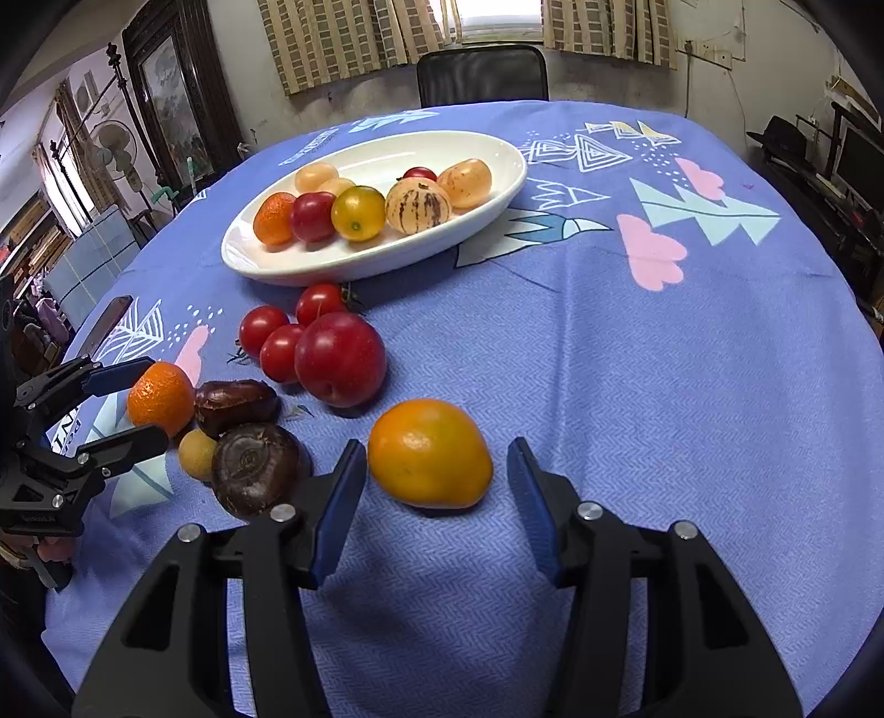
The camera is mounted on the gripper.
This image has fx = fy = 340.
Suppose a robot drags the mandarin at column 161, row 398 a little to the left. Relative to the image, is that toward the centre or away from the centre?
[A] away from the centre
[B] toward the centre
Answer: [A]
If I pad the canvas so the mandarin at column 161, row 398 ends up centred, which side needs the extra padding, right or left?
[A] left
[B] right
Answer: [A]
